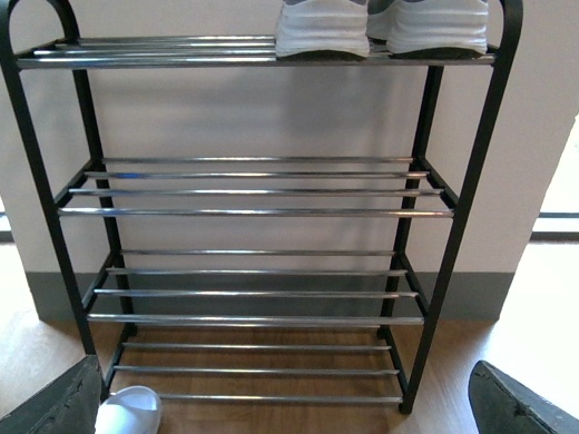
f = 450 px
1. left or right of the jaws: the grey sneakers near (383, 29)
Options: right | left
right
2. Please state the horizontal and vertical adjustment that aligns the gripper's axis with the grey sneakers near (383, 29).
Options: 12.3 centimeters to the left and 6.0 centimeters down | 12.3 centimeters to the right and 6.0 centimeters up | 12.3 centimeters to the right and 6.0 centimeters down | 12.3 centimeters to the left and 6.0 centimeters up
12.3 centimeters to the right and 6.0 centimeters up
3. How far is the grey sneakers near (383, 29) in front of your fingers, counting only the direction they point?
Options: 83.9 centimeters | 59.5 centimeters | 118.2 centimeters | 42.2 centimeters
42.2 centimeters
